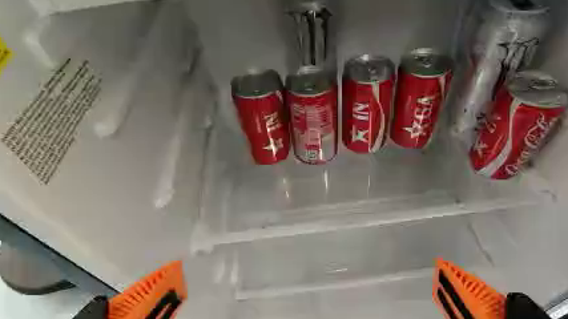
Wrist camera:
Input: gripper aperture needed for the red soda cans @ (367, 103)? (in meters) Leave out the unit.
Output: 0.056
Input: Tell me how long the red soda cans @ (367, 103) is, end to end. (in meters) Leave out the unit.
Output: 0.110
